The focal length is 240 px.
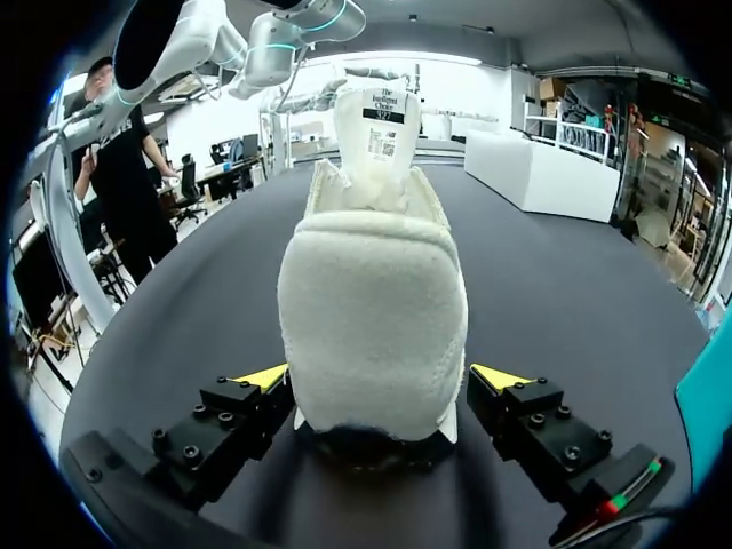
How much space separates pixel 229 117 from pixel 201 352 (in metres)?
5.65

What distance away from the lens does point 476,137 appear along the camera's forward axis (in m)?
0.55

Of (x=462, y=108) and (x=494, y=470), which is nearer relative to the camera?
(x=494, y=470)

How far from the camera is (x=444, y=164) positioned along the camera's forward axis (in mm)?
785

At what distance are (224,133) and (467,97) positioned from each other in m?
4.94

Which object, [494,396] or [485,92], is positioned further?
[485,92]

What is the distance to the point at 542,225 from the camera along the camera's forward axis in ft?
1.13

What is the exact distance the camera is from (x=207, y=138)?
343.9 centimetres

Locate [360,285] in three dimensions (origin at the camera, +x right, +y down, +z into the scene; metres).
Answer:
(-0.006, 0.001, 0.066)

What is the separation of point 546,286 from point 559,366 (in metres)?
0.10

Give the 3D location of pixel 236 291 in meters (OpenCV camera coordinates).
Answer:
(-0.160, 0.010, 0.226)

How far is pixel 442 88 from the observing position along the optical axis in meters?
3.30

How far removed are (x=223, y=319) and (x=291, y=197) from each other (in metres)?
0.39

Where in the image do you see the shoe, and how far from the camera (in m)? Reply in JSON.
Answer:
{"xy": [372, 309], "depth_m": 0.068}

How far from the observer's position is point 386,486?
0.299 ft

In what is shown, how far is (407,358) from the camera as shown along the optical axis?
7.3 cm

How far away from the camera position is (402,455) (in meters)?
0.10

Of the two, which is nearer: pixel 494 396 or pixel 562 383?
pixel 494 396
